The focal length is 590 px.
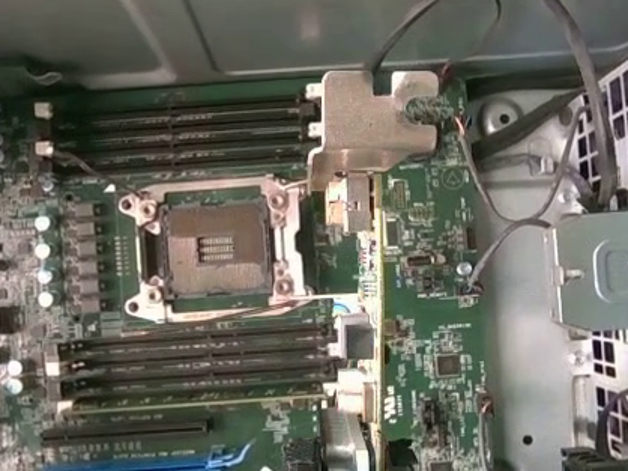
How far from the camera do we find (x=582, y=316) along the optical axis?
24.2 cm

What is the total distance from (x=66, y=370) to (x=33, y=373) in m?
0.026

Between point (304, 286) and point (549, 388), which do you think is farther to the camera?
point (549, 388)

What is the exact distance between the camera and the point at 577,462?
0.851 ft

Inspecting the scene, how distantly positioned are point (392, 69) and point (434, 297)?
0.127 m

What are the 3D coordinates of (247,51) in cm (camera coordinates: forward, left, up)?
(30.2, 3.3, 9.0)

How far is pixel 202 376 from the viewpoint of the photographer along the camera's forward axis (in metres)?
0.316

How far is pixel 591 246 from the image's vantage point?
0.803 feet

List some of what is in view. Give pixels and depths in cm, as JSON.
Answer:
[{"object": "empty processor socket", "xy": [215, 252], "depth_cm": 32.3}]

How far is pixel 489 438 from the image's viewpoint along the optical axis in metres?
0.308

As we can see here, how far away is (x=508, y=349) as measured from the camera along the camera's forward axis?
335mm

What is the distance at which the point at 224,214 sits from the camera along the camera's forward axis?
1.064ft

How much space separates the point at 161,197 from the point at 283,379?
0.392 ft

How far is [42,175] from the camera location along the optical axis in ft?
1.061

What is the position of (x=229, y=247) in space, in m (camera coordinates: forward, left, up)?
(0.323, 0.046, -0.007)

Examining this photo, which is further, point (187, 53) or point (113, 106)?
point (113, 106)

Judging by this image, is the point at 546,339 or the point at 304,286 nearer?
the point at 304,286

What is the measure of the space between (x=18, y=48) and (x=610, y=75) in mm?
288
